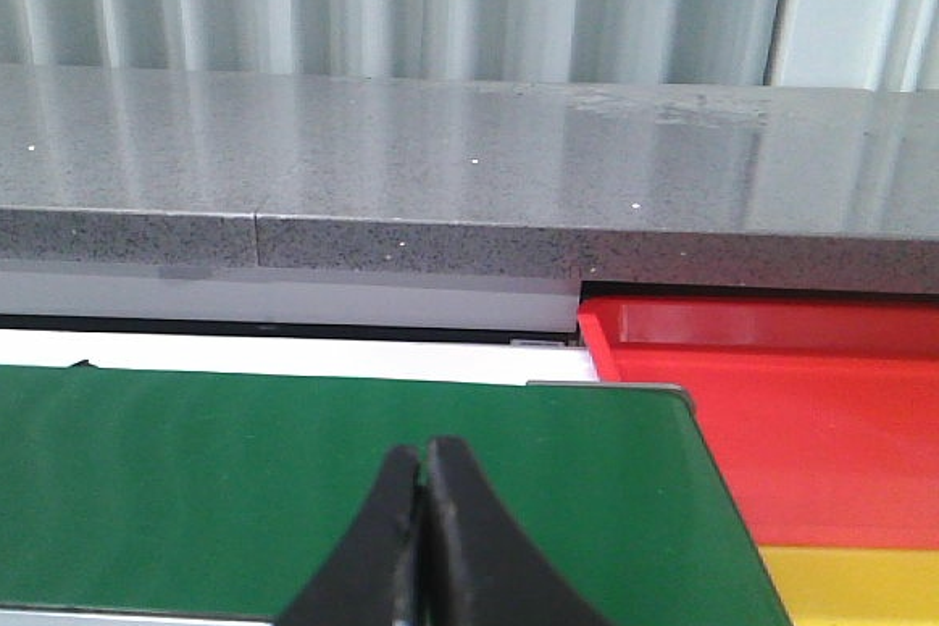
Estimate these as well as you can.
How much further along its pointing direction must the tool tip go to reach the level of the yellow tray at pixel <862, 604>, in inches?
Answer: Roughly 6.8 inches.
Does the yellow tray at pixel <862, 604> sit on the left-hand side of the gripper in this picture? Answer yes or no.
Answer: No.
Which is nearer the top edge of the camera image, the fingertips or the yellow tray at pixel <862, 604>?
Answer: The fingertips.
